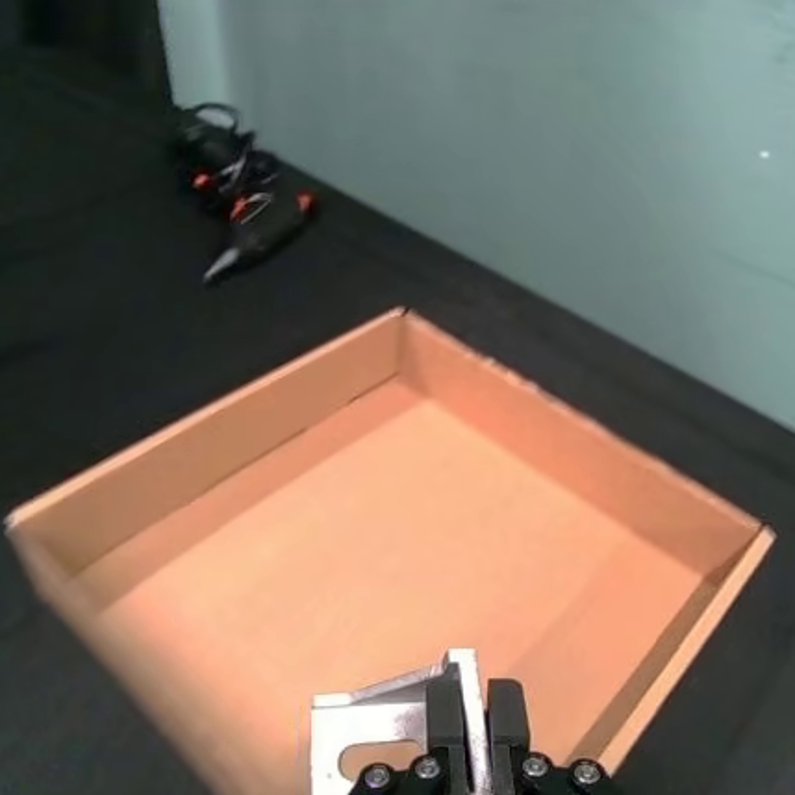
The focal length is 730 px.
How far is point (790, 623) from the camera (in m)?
0.30
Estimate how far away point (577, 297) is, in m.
0.79
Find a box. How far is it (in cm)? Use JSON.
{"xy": [388, 503], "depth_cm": 32.2}
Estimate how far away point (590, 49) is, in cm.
64.9
